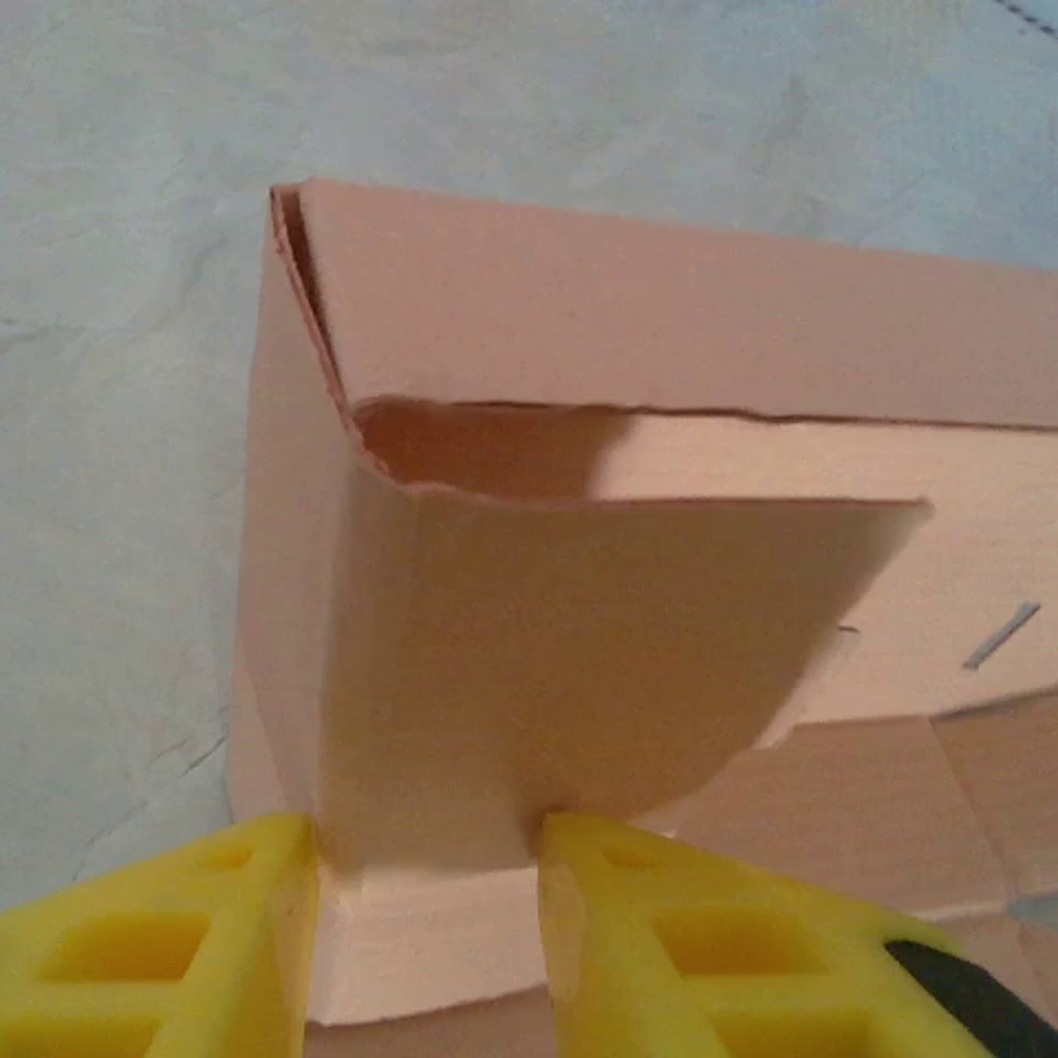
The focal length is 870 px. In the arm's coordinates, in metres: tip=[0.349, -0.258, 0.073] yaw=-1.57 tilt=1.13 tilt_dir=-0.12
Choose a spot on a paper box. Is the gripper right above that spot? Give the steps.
Paper box: pixel (591, 474)
Going straight down, the gripper lands at: (426, 859)
Error right in the picture ≈ 0.005 m
Error up in the picture ≈ 0.021 m
Picture right, in the arm's axes = (cos(yaw), sin(yaw)) = (cos(-1.57), sin(-1.57)) = (0.001, -1.000)
Picture up, in the arm's axes = (-sin(yaw), cos(yaw)) = (1.000, 0.001)
Move = error right × picture right + error up × picture up = 0.005 × (0.001, -1.000) + 0.021 × (1.000, 0.001) = (0.021, -0.005) m
Target = tip + move = (0.349, -0.258) + (0.021, -0.005) = (0.370, -0.263) m
Distance to move = √(0.021² + (-0.005)²) = 0.022 m
Lined up (within 0.02 m)? 0.022 ≥ 0.02, so no
